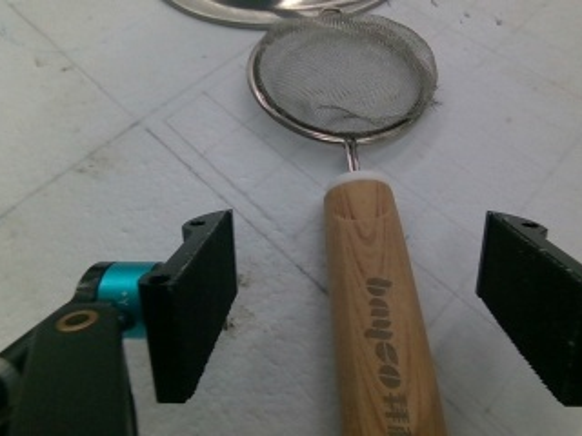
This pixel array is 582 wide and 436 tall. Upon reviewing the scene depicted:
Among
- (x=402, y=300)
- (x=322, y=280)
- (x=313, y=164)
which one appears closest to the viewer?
(x=402, y=300)

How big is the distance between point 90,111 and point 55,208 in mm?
43

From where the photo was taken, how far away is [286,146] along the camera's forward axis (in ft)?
0.477

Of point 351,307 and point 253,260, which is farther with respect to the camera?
point 253,260

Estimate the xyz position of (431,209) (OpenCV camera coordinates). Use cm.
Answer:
(4.7, -0.3, 12.9)

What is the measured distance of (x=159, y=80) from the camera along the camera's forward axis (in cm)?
16.6

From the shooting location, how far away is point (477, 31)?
0.167 meters

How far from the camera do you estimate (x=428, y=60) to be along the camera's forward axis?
0.527ft

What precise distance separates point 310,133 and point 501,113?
74 millimetres

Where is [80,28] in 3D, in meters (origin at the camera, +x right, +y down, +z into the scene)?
(-0.095, -0.086, 0.185)

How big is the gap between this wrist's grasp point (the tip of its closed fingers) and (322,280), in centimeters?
1.6

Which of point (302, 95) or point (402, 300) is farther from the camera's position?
point (302, 95)

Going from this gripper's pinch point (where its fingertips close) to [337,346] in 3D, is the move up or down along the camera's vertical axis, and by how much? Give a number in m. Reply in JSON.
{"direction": "down", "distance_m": 0.025}

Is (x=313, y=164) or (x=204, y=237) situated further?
(x=313, y=164)

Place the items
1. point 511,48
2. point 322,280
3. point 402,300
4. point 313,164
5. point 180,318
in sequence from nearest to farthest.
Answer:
point 180,318 < point 402,300 < point 322,280 < point 313,164 < point 511,48

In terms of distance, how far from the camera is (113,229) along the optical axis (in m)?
0.135

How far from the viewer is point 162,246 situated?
0.428 feet

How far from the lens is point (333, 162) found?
14.1cm

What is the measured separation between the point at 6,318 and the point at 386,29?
17.6 cm

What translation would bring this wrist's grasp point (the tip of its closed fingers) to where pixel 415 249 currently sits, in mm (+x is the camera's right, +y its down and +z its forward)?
(21, 3, 10)

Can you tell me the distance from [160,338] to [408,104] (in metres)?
0.124

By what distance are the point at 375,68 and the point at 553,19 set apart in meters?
0.088

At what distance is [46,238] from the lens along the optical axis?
0.135 metres

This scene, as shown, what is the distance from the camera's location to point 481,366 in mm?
105

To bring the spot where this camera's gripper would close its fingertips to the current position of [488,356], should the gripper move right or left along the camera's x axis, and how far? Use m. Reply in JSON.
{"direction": "right", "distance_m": 0.037}

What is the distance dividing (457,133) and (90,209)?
13.3 centimetres

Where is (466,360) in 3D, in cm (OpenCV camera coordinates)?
(4.9, 4.0, 10.6)
